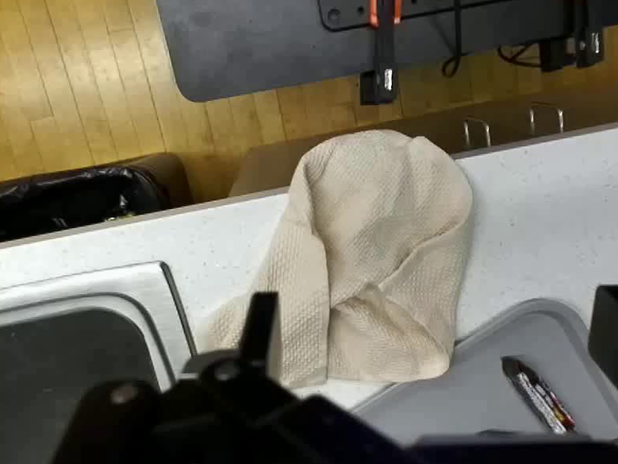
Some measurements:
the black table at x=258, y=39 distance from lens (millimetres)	558
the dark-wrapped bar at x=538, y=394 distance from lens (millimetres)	642
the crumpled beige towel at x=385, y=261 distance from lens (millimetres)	583
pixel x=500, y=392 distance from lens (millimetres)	650
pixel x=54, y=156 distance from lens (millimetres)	1415
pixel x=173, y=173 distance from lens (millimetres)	1308
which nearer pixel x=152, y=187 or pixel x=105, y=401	pixel x=105, y=401
